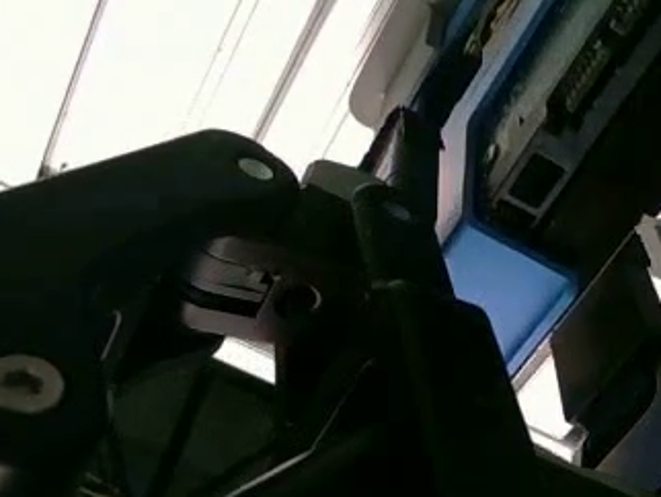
Operator: How far does the camera sit from the disk near (506, 284)? In centimeters, please.
Robot: About 12.2 cm.
Operator: Tell me how far into the scene the spot at (85, 210) sits, measured from the camera. In centimeters, please.
Robot: About 9.0 cm.
Operator: Distance of the spot at (62, 448) from the lens? In centimeters, please.
Robot: About 6.6 cm.
Operator: If I'm looking through this camera, how far away is the spot at (352, 452)? In centimeters, please.
Robot: About 8.0 cm.
Operator: Tell which is farther away: the spot at (518, 77) or the spot at (105, 407).
Robot: The spot at (518, 77).
